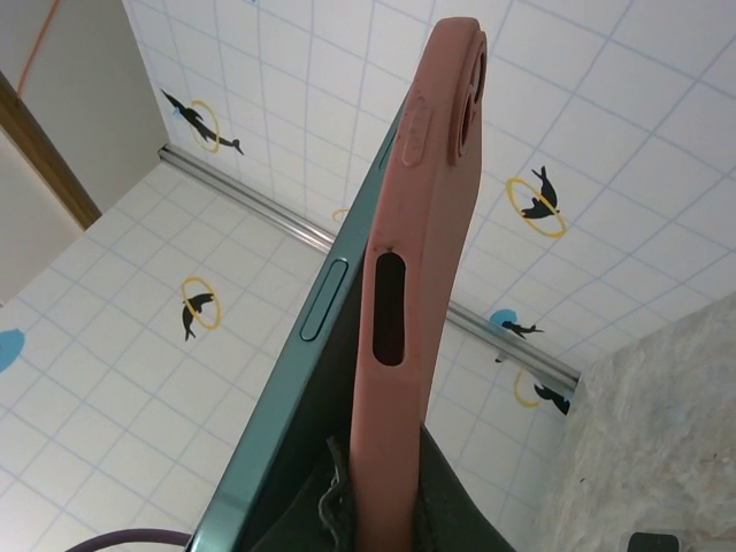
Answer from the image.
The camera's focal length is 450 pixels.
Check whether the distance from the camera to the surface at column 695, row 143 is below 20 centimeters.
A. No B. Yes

A. No

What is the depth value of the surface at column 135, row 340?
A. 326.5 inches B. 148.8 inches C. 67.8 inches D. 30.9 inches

D. 30.9 inches

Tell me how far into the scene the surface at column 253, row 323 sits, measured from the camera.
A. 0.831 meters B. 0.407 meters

A. 0.831 meters

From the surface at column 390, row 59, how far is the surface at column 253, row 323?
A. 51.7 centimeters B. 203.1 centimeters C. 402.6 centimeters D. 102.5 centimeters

A. 51.7 centimeters

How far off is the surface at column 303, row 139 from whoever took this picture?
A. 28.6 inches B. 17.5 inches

A. 28.6 inches

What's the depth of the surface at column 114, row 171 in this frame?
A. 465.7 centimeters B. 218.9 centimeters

B. 218.9 centimeters

